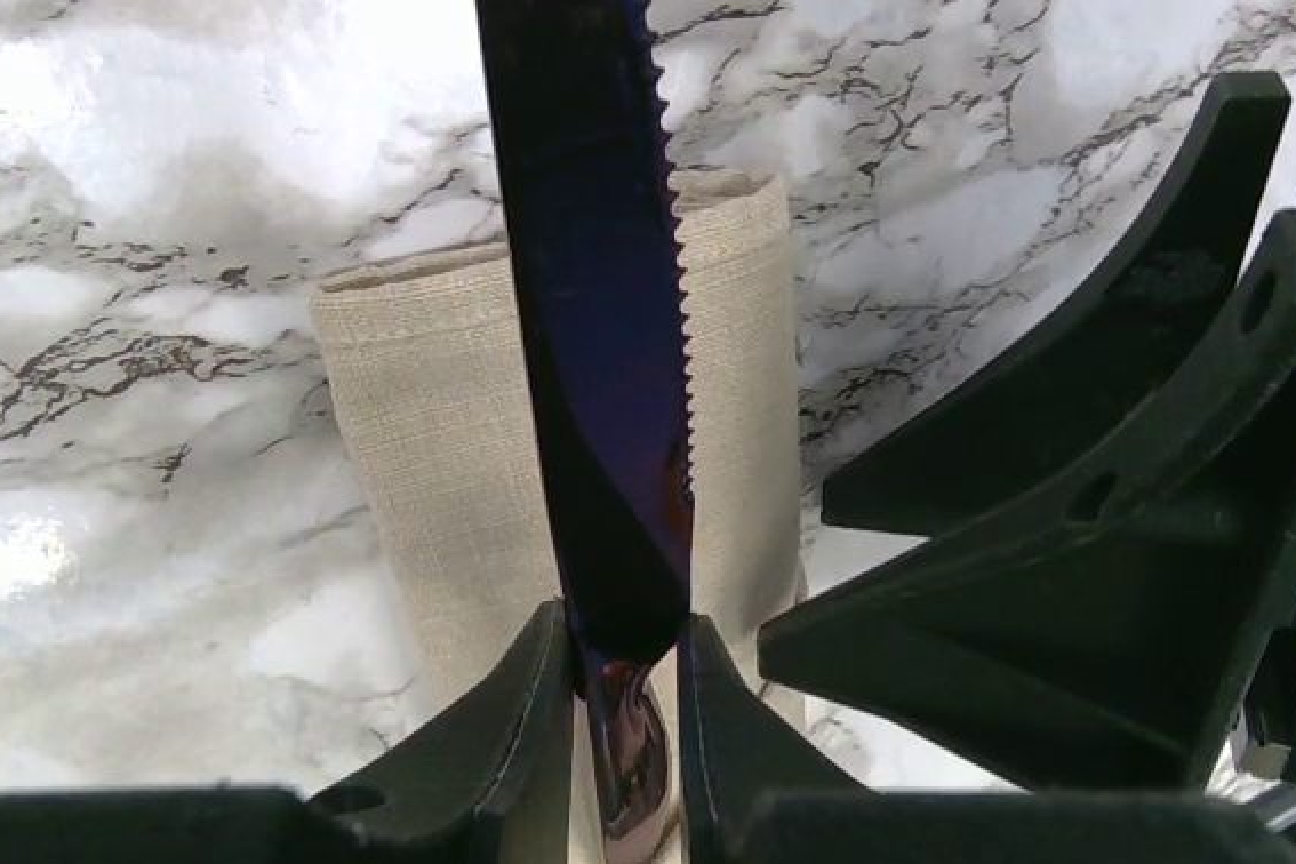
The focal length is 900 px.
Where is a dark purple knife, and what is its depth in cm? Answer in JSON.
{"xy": [574, 106], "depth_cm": 8.8}
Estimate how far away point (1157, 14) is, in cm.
22.0
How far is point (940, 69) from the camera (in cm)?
20.0
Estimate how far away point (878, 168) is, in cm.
20.3
